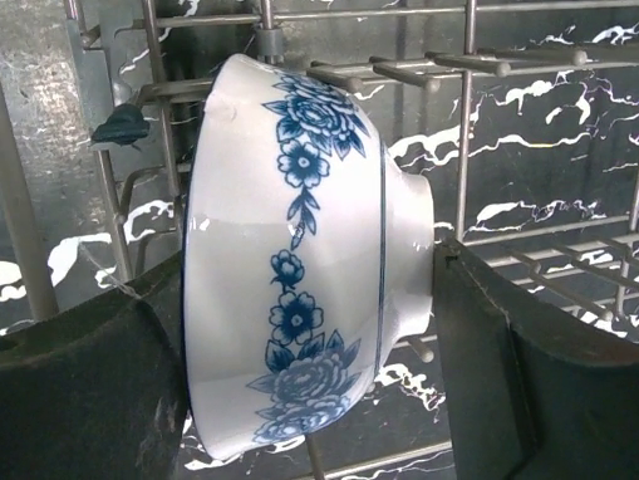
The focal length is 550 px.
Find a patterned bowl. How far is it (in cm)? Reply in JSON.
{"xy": [309, 219], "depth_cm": 11.3}
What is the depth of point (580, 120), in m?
0.318
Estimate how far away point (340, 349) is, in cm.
11.8
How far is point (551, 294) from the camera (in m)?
0.364
